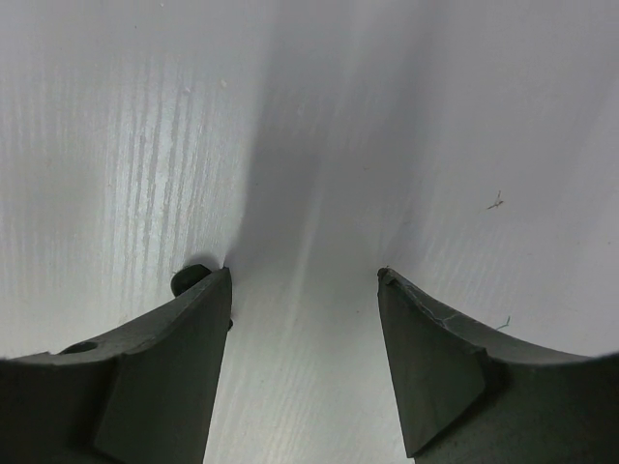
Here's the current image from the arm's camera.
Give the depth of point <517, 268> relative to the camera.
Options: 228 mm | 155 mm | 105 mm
155 mm
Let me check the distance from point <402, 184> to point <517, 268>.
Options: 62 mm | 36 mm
62 mm
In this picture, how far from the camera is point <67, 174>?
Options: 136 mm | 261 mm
136 mm
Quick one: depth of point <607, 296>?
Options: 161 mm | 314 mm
161 mm
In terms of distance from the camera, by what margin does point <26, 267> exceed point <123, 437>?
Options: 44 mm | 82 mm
82 mm
